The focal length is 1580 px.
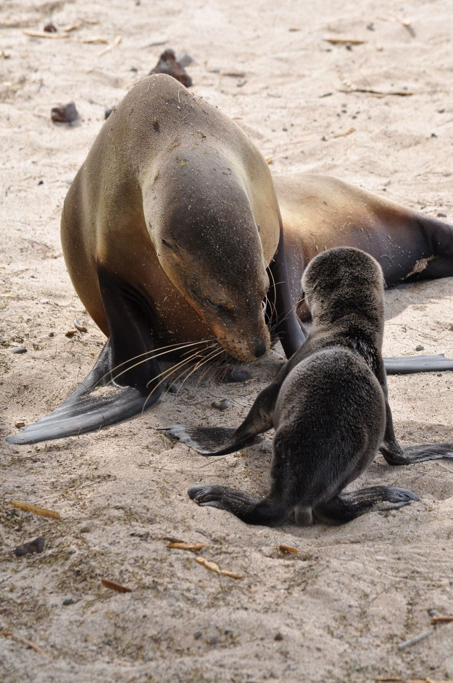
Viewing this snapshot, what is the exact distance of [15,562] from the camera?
5.27 meters

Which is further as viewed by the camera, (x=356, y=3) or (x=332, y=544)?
(x=356, y=3)

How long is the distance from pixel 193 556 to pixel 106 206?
2995mm

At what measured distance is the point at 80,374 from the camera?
27.8 feet

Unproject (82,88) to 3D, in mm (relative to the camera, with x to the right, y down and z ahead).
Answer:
(-1470, -2573, 16109)

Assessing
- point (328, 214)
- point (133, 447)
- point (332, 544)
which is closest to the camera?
point (332, 544)

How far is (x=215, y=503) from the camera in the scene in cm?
577

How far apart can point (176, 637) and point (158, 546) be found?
846 mm

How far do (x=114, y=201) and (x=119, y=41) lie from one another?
11.1 m

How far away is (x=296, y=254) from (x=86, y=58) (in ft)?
28.2

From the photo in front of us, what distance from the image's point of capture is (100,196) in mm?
7977

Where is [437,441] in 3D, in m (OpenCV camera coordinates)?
(0.94, 0.44, 6.99)

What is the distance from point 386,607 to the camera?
4.76 metres

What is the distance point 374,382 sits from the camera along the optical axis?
18.9 ft

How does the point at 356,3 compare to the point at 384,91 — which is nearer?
the point at 384,91

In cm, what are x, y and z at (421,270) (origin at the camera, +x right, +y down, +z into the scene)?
(136, -49, 1102)

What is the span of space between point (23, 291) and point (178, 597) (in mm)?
5345

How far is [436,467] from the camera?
644 cm

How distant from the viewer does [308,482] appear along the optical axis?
5.56 m

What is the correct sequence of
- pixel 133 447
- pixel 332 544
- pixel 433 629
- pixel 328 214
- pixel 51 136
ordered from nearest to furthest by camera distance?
pixel 433 629, pixel 332 544, pixel 133 447, pixel 328 214, pixel 51 136

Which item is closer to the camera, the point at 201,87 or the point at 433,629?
the point at 433,629

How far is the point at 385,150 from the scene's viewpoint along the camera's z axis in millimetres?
13719

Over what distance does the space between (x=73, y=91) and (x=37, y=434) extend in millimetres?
9374
